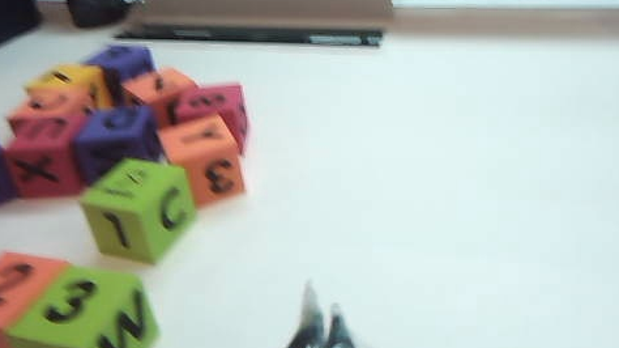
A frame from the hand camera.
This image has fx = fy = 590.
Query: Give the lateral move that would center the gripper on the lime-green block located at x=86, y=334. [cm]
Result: 14.5 centimeters to the left
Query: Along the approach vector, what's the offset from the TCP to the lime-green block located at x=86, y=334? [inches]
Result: 5.2 inches
